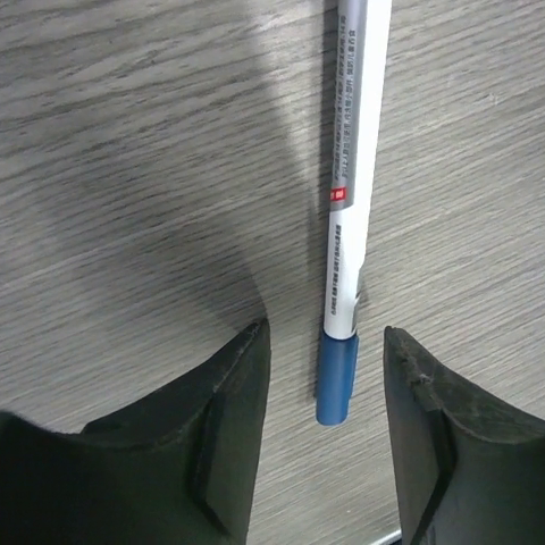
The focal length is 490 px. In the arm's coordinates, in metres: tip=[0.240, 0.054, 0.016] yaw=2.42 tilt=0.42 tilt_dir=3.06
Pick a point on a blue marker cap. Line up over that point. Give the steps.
Blue marker cap: at (337, 351)
Going straight down, the gripper lands at: (321, 327)
Error right in the picture ≈ 0.006 m
Error up in the picture ≈ -0.010 m
Picture right, in the arm's axes = (cos(yaw), sin(yaw)) = (cos(2.42), sin(2.42)) = (-0.751, 0.661)
Picture up, in the arm's axes = (-sin(yaw), cos(yaw)) = (-0.661, -0.751)
Move = error right * picture right + error up * picture up = 0.006 * (-0.751, 0.661) + (-0.010) * (-0.661, -0.751) = (0.002, 0.011) m
Target = tip + move = (0.240, 0.054) + (0.002, 0.011) = (0.242, 0.065) m
Distance to move = sqrt(0.002^2 + 0.011^2) = 0.011 m
Lined up before moving (within 0.02 m)? 0.011 < 0.02, so yes
